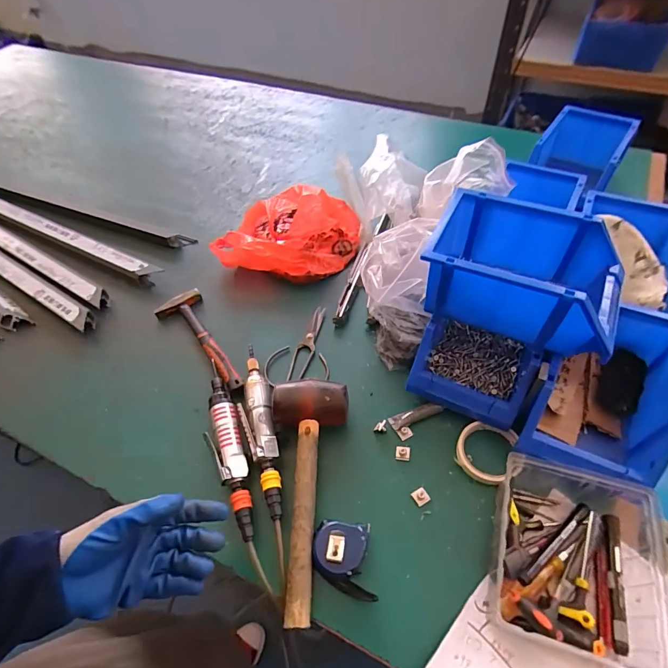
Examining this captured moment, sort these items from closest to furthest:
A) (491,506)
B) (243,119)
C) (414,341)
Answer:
(491,506) → (414,341) → (243,119)

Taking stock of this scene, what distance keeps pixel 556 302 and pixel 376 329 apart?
0.318m

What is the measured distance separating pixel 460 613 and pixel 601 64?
208.1cm

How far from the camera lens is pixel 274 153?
43.57 inches

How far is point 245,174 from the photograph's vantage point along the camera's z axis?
3.468 feet

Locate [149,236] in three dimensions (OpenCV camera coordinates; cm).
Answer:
(-40.5, -21.2, 88.9)

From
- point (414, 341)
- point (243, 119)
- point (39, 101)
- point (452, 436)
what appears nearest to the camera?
point (452, 436)

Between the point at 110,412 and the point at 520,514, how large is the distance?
0.645m

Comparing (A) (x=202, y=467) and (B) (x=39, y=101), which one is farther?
(B) (x=39, y=101)

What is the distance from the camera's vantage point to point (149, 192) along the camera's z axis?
41.97 inches

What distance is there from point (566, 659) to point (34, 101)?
1990 mm

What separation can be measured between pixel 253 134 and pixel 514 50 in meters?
1.320

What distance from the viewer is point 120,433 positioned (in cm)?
63.4

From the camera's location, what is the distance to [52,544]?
0.325 m

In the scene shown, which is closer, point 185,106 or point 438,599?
point 438,599

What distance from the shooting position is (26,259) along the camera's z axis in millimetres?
843

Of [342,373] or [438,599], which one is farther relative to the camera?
[342,373]

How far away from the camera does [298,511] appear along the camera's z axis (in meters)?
0.498

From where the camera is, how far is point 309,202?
2.629ft

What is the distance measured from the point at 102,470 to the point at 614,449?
2.478 ft

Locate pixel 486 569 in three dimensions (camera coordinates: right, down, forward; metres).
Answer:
(0.189, 0.291, 0.472)

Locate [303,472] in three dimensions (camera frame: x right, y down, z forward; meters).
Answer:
(-0.040, 0.186, 0.521)

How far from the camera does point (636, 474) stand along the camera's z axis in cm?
47.8
